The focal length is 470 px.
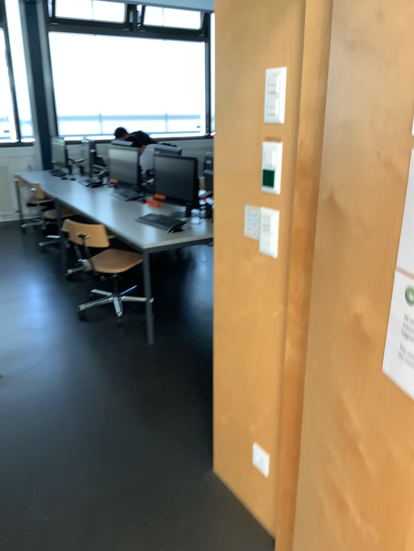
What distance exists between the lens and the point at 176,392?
9.05 feet

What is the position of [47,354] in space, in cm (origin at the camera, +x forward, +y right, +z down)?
(316, -107, 53)

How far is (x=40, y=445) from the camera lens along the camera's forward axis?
231cm

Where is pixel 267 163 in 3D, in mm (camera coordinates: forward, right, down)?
(1385, 177, -330)

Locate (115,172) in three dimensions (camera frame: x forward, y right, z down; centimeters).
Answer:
(483, -94, -106)

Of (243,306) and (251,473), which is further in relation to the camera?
(251,473)

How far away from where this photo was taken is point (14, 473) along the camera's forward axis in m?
2.13

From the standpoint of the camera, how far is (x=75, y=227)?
347 cm

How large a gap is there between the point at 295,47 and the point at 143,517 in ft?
5.79

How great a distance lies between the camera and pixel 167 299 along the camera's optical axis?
4.14 metres

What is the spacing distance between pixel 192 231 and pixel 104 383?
47.4 inches

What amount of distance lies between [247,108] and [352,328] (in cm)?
76

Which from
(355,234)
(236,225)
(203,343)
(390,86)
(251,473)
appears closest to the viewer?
(390,86)

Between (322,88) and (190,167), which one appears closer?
(322,88)

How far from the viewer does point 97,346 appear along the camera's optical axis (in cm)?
328

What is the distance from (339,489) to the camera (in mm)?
1094

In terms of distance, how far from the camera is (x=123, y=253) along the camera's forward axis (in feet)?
11.9

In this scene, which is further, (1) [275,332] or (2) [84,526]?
(2) [84,526]

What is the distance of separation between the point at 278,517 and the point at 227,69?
1.46m

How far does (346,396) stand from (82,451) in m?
1.62

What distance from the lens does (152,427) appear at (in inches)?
96.1

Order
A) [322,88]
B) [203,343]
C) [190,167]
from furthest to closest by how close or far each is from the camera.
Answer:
[190,167] > [203,343] > [322,88]

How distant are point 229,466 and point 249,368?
513mm
